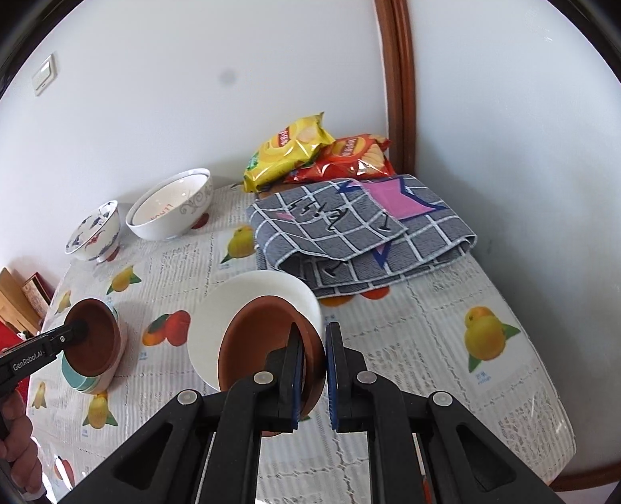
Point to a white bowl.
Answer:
(226, 315)

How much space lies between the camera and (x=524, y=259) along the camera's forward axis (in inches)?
11.38

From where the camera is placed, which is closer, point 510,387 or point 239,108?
point 510,387

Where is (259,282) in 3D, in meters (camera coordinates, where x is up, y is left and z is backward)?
(-0.029, 0.049, -0.236)

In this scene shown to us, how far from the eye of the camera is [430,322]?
0.228 meters

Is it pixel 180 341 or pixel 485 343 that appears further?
pixel 180 341

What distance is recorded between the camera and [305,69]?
0.424 meters

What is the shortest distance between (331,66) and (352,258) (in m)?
0.442

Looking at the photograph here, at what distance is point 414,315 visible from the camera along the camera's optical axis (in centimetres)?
23.6

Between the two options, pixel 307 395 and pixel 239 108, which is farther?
pixel 239 108

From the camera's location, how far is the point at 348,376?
2.99 inches

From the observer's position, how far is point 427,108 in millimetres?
425

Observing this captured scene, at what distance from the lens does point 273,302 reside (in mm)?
123

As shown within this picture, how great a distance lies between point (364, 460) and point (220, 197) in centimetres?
50.9

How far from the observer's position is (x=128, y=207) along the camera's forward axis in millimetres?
504

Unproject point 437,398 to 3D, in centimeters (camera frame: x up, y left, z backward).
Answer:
(-4.5, -3.9, -5.9)

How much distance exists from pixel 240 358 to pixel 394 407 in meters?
0.085

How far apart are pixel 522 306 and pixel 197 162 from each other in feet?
2.378
